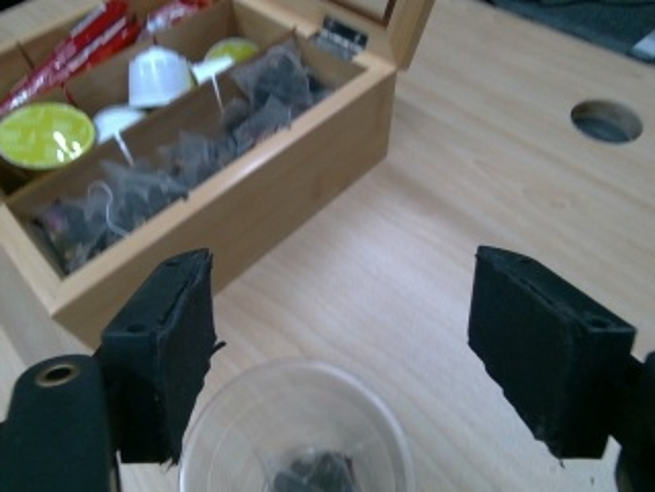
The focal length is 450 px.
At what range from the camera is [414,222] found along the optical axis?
297 mm

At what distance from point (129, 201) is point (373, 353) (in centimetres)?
15.4

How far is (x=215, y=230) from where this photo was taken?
0.233 metres

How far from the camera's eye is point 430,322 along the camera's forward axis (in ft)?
0.845

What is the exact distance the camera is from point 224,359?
9.73 inches

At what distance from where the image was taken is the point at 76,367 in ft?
0.208

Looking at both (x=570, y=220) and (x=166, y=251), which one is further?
(x=570, y=220)

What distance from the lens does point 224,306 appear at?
0.873 ft

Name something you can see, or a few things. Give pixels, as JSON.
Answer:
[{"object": "dark tea bag", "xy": [312, 472]}]

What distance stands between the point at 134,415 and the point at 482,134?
1.083ft

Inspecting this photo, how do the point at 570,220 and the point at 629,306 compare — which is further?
the point at 570,220

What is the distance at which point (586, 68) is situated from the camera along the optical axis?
0.383m

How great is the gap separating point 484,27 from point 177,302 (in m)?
0.439

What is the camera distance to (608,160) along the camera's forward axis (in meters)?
0.323

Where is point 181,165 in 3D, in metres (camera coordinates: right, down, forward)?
(-0.087, -0.048, 0.258)

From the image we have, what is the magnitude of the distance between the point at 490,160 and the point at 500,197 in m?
0.035

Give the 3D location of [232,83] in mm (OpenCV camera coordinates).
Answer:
(-61, -103, 279)

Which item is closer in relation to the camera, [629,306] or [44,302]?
[44,302]
